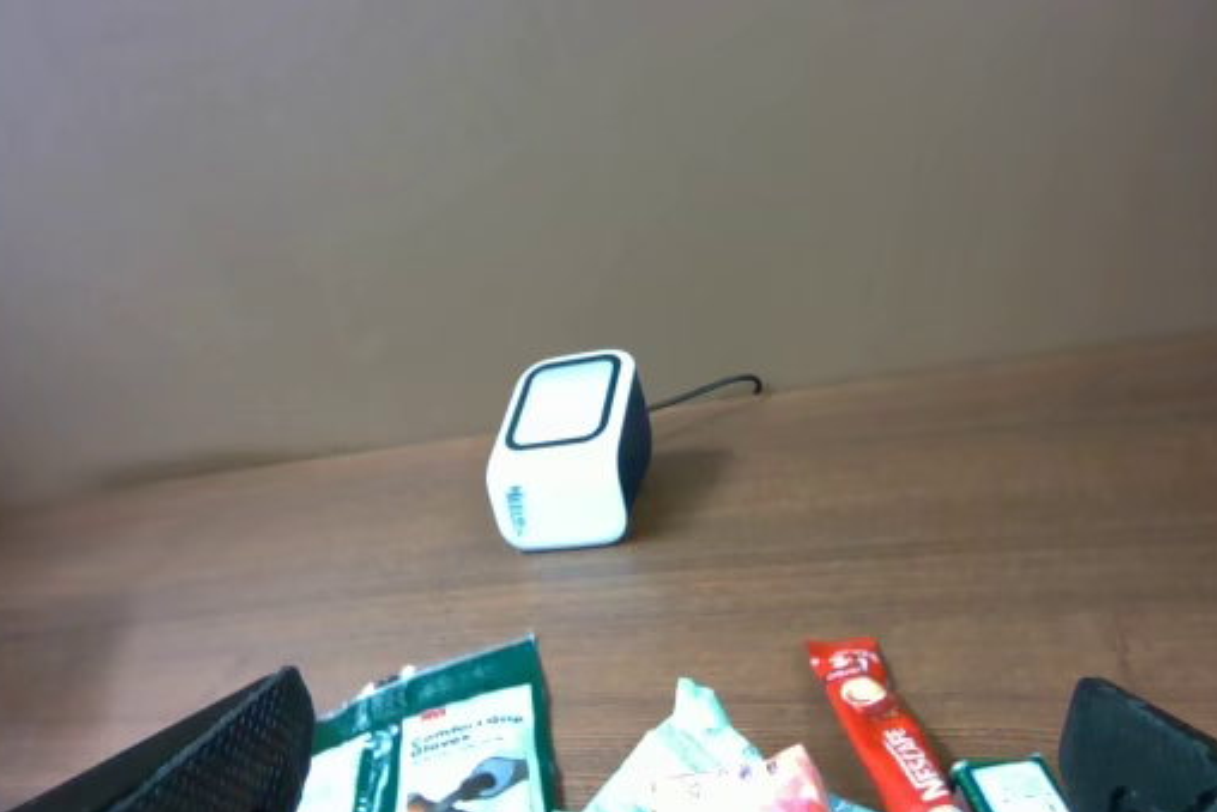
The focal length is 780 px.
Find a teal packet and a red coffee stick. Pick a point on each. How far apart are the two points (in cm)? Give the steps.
Teal packet: at (432, 779), depth ≈ 32.6 cm
Red coffee stick: at (904, 774), depth ≈ 25.7 cm
Offset in the image plane ≈ 18.3 cm
Depth offset = 32.6 - 25.7 = 6.9 cm
Total distance = √(offset in the image plane² + depth offset²) = √(18.3² + 6.9²) = 19.6 cm
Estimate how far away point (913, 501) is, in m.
0.447
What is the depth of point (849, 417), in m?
0.561
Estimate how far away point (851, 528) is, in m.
0.440
